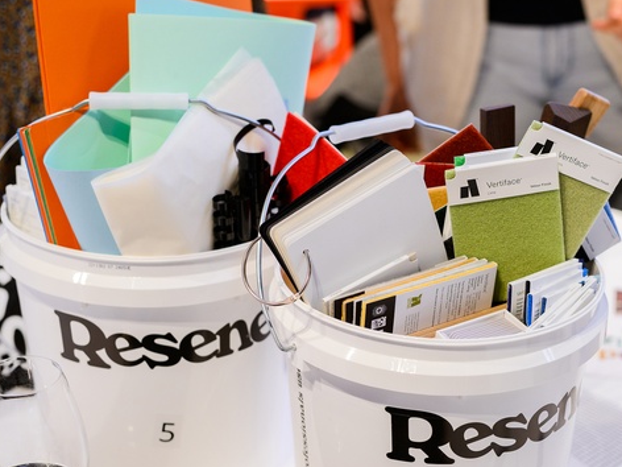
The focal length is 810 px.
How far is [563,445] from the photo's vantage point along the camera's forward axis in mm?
582

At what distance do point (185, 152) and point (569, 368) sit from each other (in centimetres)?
33

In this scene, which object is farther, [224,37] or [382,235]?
[224,37]

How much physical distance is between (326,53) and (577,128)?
2.77 metres

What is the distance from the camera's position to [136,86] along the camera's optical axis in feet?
2.40

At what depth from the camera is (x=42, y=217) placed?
0.71m

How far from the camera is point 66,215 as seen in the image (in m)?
0.72

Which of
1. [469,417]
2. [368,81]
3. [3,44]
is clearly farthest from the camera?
[368,81]

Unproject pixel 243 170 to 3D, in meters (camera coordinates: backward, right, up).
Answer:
(-0.67, -0.06, 0.05)

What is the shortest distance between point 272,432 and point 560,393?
28 centimetres

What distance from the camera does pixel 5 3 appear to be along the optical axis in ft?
3.42

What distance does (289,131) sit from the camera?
0.66m

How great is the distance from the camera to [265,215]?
60 cm

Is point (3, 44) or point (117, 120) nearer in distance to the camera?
point (117, 120)

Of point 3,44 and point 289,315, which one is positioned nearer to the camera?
point 289,315

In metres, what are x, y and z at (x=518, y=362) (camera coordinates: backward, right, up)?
(-0.51, 0.13, -0.08)

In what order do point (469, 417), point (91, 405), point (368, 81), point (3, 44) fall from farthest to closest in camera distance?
1. point (368, 81)
2. point (3, 44)
3. point (91, 405)
4. point (469, 417)

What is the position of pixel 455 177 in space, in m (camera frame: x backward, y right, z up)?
(-0.57, 0.10, 0.04)

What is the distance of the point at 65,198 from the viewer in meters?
0.67

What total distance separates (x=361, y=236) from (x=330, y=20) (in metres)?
2.83

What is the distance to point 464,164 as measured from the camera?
585 mm

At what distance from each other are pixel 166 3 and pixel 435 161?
0.99ft

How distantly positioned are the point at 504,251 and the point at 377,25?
162 centimetres
